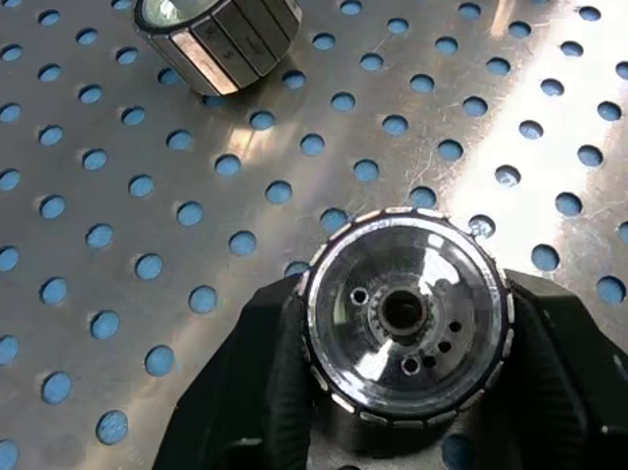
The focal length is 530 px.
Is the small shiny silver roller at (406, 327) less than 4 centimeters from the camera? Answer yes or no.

No.

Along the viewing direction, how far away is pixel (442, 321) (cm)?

9.0 centimeters.

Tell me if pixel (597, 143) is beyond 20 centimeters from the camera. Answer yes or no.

No.

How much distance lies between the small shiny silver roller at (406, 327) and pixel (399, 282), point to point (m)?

0.008 meters.

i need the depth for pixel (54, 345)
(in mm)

123 millimeters.

